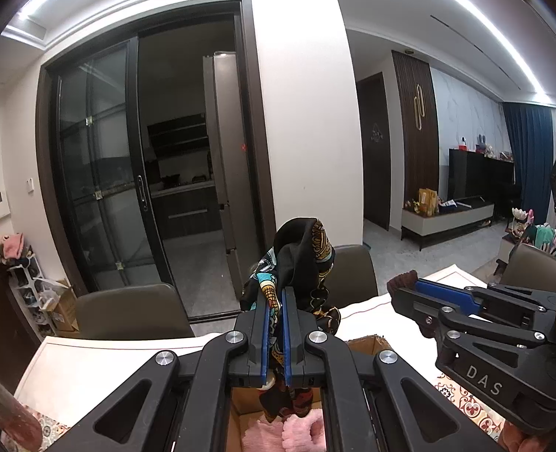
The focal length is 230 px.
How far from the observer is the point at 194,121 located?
2847mm

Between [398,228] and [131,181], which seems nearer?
[131,181]

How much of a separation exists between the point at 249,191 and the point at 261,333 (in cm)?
138.5

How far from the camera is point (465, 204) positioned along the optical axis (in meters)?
2.307

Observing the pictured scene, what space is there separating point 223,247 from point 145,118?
224.6 cm

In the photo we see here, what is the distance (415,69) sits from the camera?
73.75 inches

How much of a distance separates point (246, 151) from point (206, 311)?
123.2 cm

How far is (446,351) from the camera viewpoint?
0.064 m

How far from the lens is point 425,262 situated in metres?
1.939

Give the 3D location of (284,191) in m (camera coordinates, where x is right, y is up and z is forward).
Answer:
(0.038, 0.192, 1.276)

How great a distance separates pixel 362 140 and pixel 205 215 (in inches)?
100.54

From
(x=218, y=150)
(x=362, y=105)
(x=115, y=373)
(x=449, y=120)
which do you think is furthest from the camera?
(x=362, y=105)

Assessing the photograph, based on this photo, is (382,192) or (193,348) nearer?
(193,348)

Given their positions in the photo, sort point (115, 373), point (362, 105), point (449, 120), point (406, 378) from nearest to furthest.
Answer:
point (406, 378) → point (115, 373) → point (449, 120) → point (362, 105)

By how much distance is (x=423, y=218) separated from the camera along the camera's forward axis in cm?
203.3

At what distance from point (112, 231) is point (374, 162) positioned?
3100 mm

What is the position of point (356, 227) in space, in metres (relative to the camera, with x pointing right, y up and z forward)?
(0.522, -0.005, 1.447)

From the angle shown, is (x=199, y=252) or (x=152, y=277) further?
(x=199, y=252)

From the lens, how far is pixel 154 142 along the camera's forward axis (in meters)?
2.859

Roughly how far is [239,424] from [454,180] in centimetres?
331.8

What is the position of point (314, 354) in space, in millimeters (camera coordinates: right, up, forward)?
(13, -46, 71)

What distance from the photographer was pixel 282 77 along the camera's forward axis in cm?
107.0

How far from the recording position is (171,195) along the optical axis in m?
2.956
